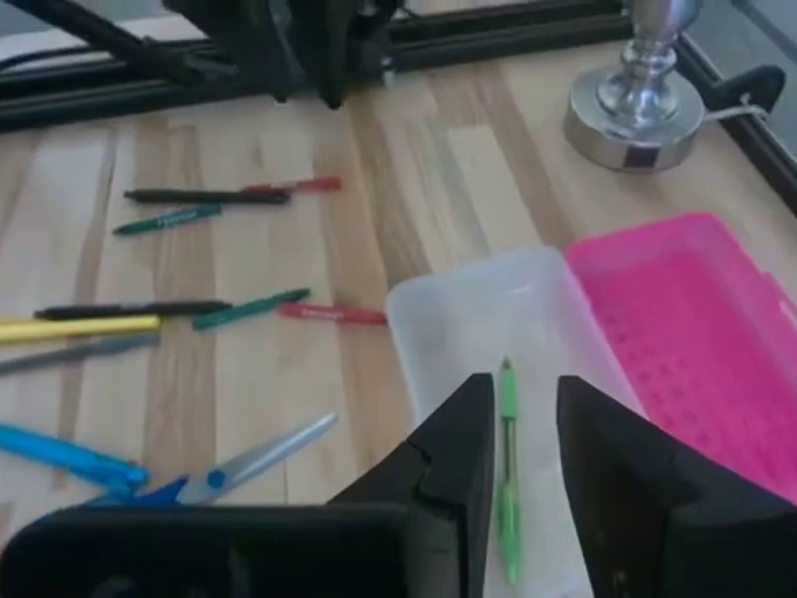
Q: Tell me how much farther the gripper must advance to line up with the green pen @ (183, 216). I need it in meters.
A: 0.359
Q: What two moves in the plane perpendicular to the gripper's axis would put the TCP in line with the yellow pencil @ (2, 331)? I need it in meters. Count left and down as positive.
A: [0.351, 0.097]
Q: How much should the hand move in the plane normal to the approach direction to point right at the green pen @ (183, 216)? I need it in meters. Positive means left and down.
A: [0.261, 0.035]
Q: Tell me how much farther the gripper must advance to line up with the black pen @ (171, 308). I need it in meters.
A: 0.278
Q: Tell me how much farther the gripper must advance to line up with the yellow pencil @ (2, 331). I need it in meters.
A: 0.256
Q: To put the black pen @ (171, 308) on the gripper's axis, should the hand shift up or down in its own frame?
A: down
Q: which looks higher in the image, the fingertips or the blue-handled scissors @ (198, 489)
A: the fingertips
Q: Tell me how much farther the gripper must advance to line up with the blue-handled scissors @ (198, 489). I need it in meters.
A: 0.172
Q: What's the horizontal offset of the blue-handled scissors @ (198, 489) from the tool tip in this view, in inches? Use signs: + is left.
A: 7.1
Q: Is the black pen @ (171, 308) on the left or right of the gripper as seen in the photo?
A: left
